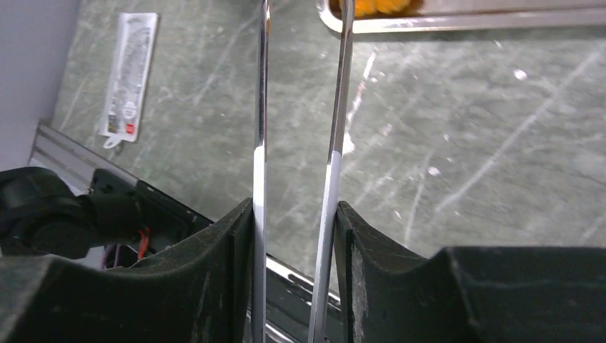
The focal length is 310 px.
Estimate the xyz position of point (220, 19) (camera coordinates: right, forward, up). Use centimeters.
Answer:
(-10.4, 36.4, 17.7)

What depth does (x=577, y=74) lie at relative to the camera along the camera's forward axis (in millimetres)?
216

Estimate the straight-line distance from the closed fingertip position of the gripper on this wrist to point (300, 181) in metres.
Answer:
0.158

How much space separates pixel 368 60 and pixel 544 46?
13.2cm

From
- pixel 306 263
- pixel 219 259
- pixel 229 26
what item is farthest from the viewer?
pixel 229 26

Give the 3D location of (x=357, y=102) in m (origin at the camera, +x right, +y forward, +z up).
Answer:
(0.045, 0.285, 0.062)

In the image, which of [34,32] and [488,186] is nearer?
[488,186]

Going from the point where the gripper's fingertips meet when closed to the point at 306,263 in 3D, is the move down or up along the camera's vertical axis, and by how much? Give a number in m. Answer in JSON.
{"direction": "down", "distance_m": 0.072}

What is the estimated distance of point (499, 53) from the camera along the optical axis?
0.237 m

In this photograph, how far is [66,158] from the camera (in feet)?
1.599

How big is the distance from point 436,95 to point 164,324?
10.13 inches

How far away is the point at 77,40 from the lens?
496mm

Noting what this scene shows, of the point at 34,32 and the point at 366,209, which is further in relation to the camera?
the point at 34,32

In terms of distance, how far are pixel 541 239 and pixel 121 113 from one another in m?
0.493

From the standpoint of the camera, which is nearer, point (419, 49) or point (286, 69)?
point (419, 49)

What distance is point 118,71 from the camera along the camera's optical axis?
1.446ft

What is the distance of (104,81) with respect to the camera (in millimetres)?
458

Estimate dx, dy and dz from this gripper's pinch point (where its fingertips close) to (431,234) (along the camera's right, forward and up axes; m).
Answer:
(0.106, 0.103, -0.034)

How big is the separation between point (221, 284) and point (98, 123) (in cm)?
48.9

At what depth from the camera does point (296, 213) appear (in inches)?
12.11

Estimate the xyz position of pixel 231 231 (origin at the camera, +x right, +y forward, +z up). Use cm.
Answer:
(-2.6, 10.3, -2.0)

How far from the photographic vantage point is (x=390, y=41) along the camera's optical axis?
0.901 ft

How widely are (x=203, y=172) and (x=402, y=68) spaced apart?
9.59 inches

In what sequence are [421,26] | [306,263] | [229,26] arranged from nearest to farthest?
[421,26] → [306,263] → [229,26]

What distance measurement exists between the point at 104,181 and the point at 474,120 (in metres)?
0.459

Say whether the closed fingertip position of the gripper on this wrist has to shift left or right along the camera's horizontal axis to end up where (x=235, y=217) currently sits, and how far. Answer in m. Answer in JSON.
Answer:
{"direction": "left", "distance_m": 0.022}

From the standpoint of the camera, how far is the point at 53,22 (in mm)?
490
